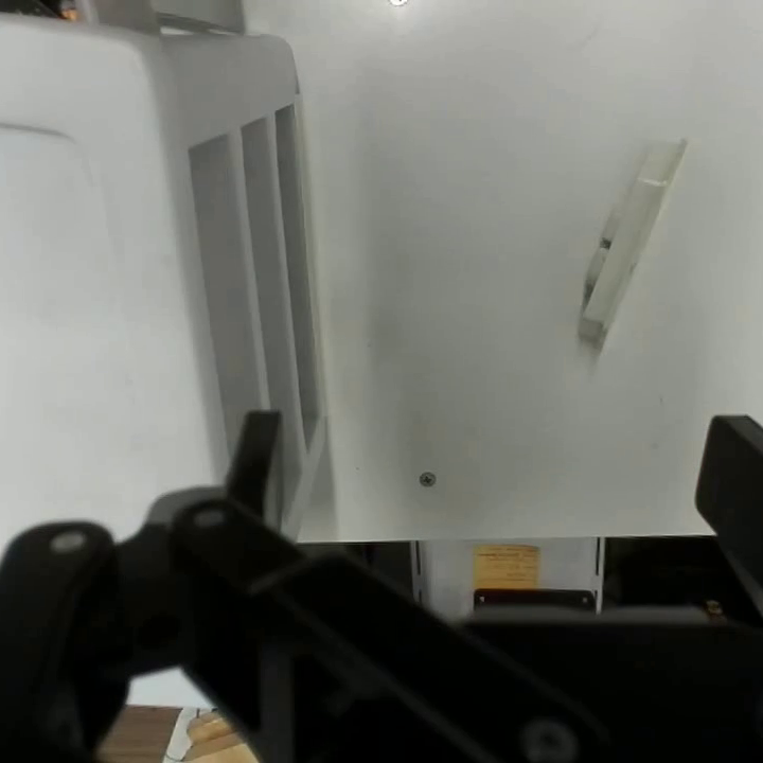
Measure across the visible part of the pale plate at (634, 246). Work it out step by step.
True size ≈ 9.2 cm
Edge pixels: (580, 341), (664, 142)
Size in pixels = sqrt((664 - 580)^2 + (341 - 142)^2) = 216 px
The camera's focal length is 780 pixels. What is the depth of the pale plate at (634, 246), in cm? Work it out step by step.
Depth = focal length * true size / size in pixels = 780 * 9.2 / 216 = 33.2 cm
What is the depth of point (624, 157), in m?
0.33
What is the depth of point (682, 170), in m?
0.33
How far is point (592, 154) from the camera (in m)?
0.33
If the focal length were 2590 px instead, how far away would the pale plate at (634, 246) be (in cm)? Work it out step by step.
Depth = focal length * true size / size in pixels = 2590 * 9.2 / 216 = 110.3 cm
